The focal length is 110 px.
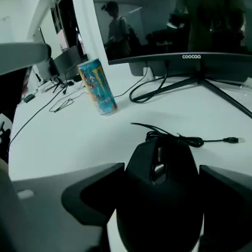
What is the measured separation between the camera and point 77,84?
67.8 cm

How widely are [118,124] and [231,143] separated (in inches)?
9.23

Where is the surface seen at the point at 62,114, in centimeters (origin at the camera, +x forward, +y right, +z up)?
(45.0, -25.3, 4.0)

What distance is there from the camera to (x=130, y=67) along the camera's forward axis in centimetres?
46.2

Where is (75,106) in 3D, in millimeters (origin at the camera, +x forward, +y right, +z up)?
(468, -209, 76)

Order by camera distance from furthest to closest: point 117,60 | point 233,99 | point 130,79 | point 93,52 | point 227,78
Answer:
point 93,52 → point 130,79 → point 117,60 → point 227,78 → point 233,99

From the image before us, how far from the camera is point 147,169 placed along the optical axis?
0.101 m

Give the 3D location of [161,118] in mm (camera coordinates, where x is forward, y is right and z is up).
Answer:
(238, 77, 15)

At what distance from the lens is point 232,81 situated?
0.744 feet

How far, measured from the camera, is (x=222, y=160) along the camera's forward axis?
0.409 feet

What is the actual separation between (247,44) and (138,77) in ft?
1.419

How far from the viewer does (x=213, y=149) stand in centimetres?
14.3

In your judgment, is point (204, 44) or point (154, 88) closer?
point (204, 44)

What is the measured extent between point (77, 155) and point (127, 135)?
11.6 cm

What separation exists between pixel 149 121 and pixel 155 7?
0.870ft

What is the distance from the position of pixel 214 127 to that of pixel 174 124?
3.18 inches

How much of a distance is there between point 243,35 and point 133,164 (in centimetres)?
27.8

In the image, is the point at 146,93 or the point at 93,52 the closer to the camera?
the point at 146,93

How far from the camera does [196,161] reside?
0.143 meters

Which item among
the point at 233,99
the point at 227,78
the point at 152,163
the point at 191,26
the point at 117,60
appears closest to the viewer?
the point at 152,163

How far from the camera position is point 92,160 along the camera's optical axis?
223mm

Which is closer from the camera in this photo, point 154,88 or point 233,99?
point 233,99

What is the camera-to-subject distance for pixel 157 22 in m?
0.190
